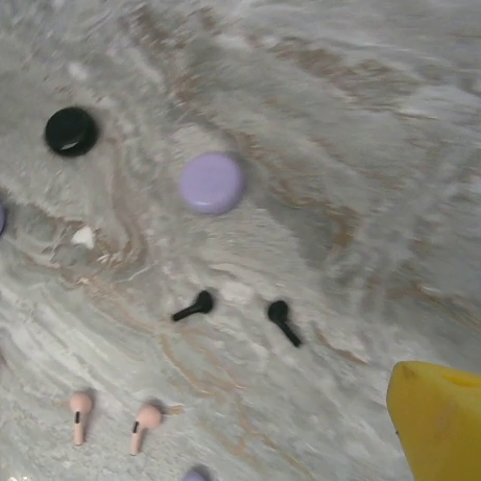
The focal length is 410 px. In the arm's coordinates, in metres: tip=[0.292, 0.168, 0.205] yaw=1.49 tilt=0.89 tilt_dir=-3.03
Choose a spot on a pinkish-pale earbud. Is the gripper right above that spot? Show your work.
Pinkish-pale earbud: at (148, 417)
Where the gripper would land: (258, 399)
Offset right in the image ≈ -0.071 m
Offset up in the image ≈ -0.010 m
Image right, in the arm's axes = (cos(yaw), sin(yaw)) = (cos(1.49), sin(1.49)) = (0.081, 0.997)
Image up, in the arm's axes = (-sin(yaw), cos(yaw)) = (-0.997, 0.081)
Move = offset right × image right + offset up × image up = -0.071 × (0.081, 0.997) + (-0.010) × (-0.997, 0.081) = (0.004, -0.072) m
Target = tip + move = (0.292, 0.168) + (0.004, -0.072) = (0.296, 0.096) m
Distance to move = √(0.004² + (-0.072)²) = 0.072 m
Lined up (within 0.02 m)? 0.072 ≥ 0.02, so no
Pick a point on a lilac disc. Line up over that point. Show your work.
Lilac disc: at (211, 183)
Where the gripper would land: (258, 399)
Offset right in the image ≈ -0.020 m
Offset up in the image ≈ 0.149 m
Image right, in the arm's axes = (cos(yaw), sin(yaw)) = (cos(1.49), sin(1.49)) = (0.081, 0.997)
Image up, in the arm's axes = (-sin(yaw), cos(yaw)) = (-0.997, 0.081)
Move = offset right × image right + offset up × image up = -0.020 × (0.081, 0.997) + 0.149 × (-0.997, 0.081) = (-0.150, -0.008) m
Target = tip + move = (0.292, 0.168) + (-0.150, -0.008) = (0.142, 0.160) m
Distance to move = √((-0.150)² + (-0.008)²) = 0.150 m
Lined up already (within 0.02 m)? 0.150 ≥ 0.02, so no
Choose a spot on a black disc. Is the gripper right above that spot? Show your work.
Black disc: at (70, 134)
Where the gripper would land: (258, 399)
Offset right in the image ≈ -0.142 m
Offset up in the image ≈ 0.214 m
Image right, in the arm's axes = (cos(yaw), sin(yaw)) = (cos(1.49), sin(1.49)) = (0.081, 0.997)
Image up, in the arm's axes = (-sin(yaw), cos(yaw)) = (-0.997, 0.081)
Move = offset right × image right + offset up × image up = -0.142 × (0.081, 0.997) + 0.214 × (-0.997, 0.081) = (-0.225, -0.124) m
Target = tip + move = (0.292, 0.168) + (-0.225, -0.124) = (0.067, 0.044) m
Distance to move = √((-0.225)² + (-0.124)²) = 0.257 m
Lined up (within 0.02 m)? 0.257 ≥ 0.02, so no
